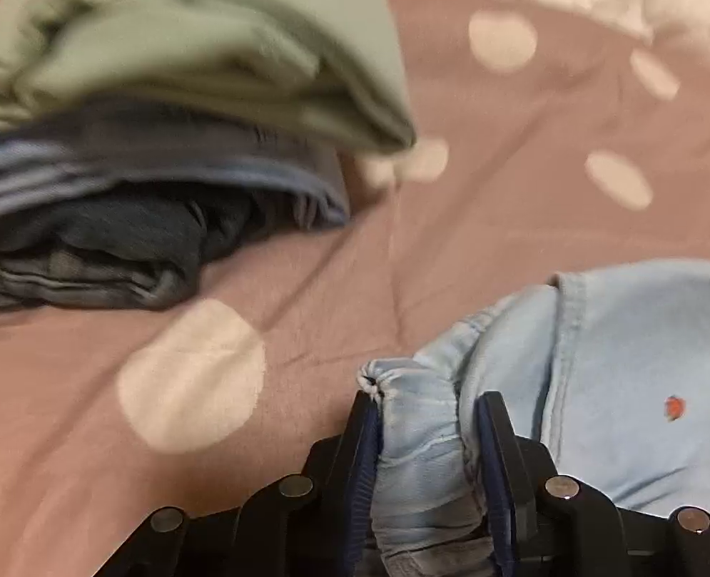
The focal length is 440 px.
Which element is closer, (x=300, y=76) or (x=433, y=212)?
(x=300, y=76)

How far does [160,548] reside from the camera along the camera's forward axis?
0.06 m

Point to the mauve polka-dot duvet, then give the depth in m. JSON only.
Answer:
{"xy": [506, 175], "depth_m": 0.284}

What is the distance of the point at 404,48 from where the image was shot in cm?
33.0

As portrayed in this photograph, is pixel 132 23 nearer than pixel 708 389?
Yes

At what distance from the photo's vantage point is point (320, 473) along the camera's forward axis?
7.9cm

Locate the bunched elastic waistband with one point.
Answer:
(427, 446)

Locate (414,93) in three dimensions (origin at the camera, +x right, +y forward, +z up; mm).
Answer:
(43, 330, 158)

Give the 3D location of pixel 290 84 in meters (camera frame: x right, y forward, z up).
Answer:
(-0.024, 0.138, 0.069)

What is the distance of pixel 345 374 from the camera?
0.18 meters

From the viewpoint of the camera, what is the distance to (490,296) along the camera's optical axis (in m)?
0.22

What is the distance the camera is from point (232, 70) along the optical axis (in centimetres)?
12.8

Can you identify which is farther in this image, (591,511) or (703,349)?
(703,349)

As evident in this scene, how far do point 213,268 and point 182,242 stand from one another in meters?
0.03

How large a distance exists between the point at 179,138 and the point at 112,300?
78mm

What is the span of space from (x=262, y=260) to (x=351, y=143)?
6.9 cm

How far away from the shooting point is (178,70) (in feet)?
0.38

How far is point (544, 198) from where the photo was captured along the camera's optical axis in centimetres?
27.6
